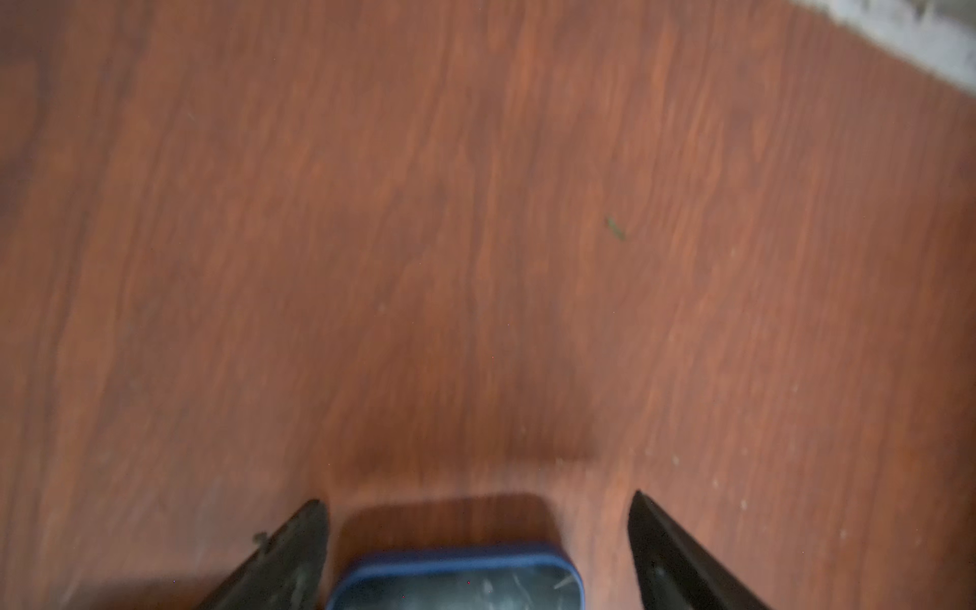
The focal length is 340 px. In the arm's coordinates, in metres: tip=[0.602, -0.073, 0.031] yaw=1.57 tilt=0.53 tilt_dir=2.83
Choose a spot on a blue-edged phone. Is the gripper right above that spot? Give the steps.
Blue-edged phone: pixel (454, 579)
Spot straight below the gripper: (474, 485)
Gap right in the picture ~ -0.007 m
Gap up in the picture ~ -0.019 m
Picture right, in the arm's axes = (cos(yaw), sin(yaw)) = (cos(1.57), sin(1.57)) = (0.001, 1.000)
Picture up, in the arm's axes = (-sin(yaw), cos(yaw)) = (-1.000, 0.001)
Move = gap right * picture right + gap up * picture up = -0.007 * (0.001, 1.000) + (-0.019) * (-1.000, 0.001) = (0.019, -0.007) m
Target = tip + move = (0.602, -0.073) + (0.019, -0.007) = (0.621, -0.080) m
Length of the move = sqrt(0.019**2 + (-0.007)**2) = 0.02025 m
Lined up (within 0.02 m)? 0.02025 >= 0.02, so no
